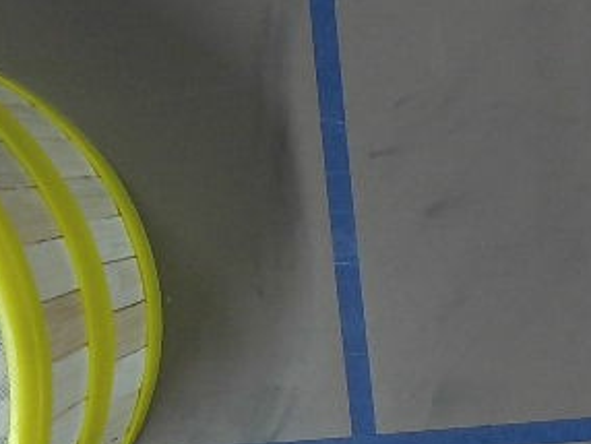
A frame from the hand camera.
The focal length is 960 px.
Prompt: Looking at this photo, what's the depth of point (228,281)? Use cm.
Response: 39.1cm

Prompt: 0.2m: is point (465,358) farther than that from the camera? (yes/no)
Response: yes

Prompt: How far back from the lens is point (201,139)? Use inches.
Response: 15.3in

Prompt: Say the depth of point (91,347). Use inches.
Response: 12.4in

